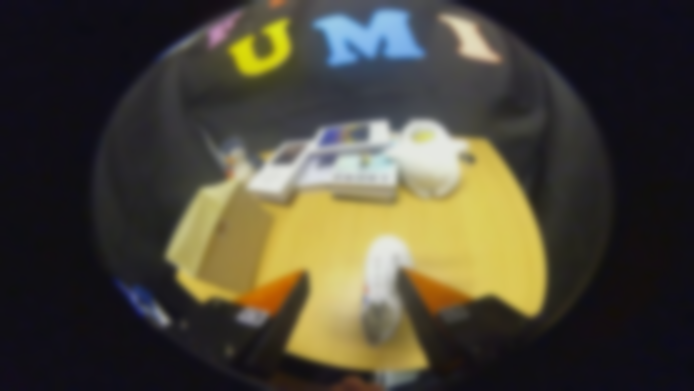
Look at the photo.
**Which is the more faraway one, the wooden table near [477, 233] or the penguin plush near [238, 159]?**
penguin plush

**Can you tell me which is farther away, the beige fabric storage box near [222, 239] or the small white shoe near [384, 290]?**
beige fabric storage box

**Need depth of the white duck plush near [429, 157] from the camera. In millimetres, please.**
332

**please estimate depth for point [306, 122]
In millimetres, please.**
713

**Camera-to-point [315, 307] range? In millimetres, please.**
288

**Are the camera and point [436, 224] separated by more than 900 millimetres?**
No

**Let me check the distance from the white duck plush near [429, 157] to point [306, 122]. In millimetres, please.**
612

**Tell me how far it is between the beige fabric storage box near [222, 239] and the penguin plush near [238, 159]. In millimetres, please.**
351

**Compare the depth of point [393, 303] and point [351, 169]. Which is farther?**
point [351, 169]

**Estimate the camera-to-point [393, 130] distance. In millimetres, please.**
678

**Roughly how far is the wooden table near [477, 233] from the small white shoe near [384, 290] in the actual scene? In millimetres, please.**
248

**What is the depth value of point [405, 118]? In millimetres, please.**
618

